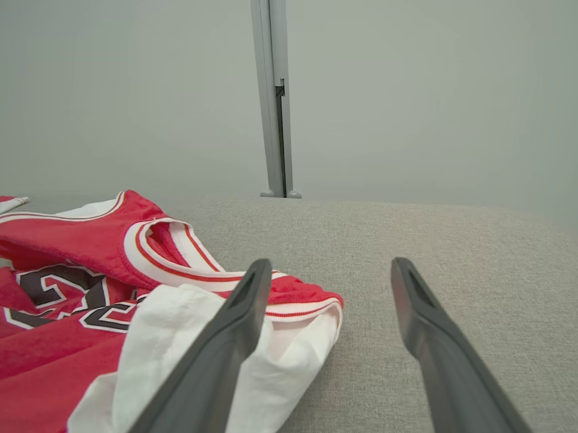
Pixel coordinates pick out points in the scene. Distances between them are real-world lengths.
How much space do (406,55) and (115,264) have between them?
0.68 metres

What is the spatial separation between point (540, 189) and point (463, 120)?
293 mm

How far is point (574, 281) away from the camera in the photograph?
10.06 inches

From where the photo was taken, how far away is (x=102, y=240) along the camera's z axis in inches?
9.55

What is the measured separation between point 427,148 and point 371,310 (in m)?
0.60

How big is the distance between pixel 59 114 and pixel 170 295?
91.0 centimetres

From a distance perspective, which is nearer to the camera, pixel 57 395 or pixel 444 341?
pixel 444 341

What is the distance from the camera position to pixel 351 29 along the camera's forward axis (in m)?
0.64

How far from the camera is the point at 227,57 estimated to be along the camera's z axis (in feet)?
2.30

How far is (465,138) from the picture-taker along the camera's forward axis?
2.246 ft

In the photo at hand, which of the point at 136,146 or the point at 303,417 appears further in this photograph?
the point at 136,146

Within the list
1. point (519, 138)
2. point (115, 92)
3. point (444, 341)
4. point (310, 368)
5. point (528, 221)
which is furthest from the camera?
point (115, 92)

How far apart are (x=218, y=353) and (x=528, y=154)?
0.88m

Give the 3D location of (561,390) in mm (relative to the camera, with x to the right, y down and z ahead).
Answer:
(179, 114, 162)

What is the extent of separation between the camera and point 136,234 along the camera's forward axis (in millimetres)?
247

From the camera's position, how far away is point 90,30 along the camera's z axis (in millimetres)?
723

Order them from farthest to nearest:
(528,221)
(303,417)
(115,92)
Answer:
(115,92) → (528,221) → (303,417)

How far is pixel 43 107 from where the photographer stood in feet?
2.71

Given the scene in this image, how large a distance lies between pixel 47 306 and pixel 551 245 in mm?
511

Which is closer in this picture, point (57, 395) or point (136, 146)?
point (57, 395)

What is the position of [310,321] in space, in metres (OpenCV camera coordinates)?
(0.013, 0.060, 0.166)

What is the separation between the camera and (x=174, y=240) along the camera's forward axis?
0.28m

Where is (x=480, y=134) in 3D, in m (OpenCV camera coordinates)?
(0.459, -0.200, 0.675)
